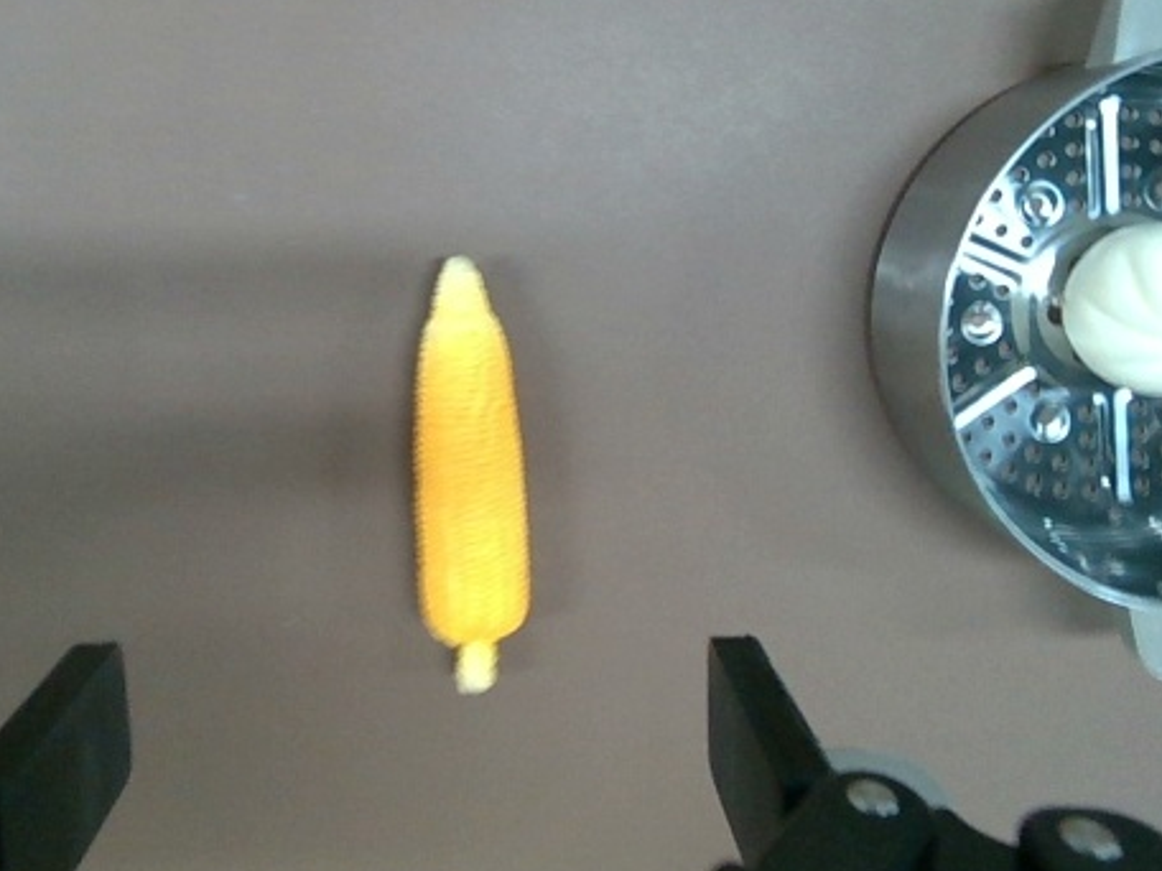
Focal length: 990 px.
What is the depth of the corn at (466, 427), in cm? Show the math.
Real size: about 20.9 cm
Endpoints: (459, 258), (479, 690)
Apparent size = sqrt((479 - 459)^2 + (690 - 258)^2) = 432 px
Depth = focal length * real size / apparent size = 990 * 20.9 / 432 = 47.9 cm
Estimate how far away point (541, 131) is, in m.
0.464
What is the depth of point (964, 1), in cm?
45.4
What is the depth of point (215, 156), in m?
0.467
